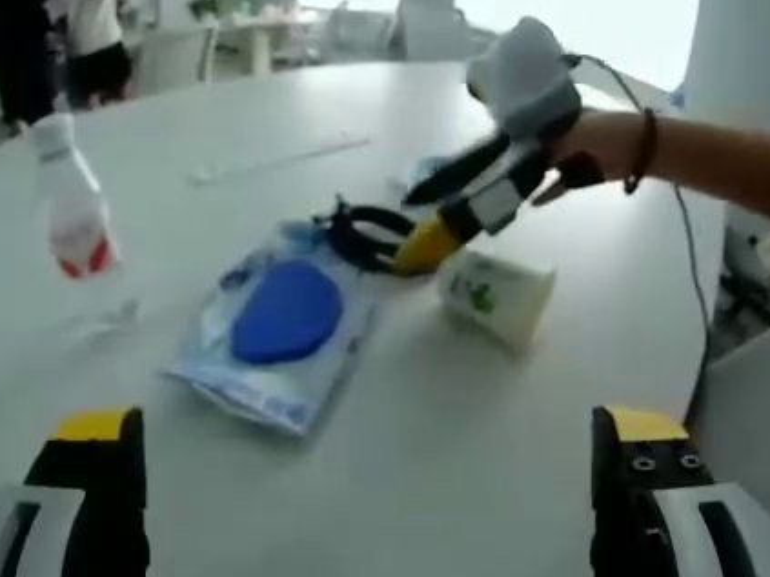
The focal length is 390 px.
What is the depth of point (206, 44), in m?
1.44
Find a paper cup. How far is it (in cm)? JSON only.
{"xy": [499, 295], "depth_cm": 26.8}
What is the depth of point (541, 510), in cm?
17.8
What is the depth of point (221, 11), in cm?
281.8
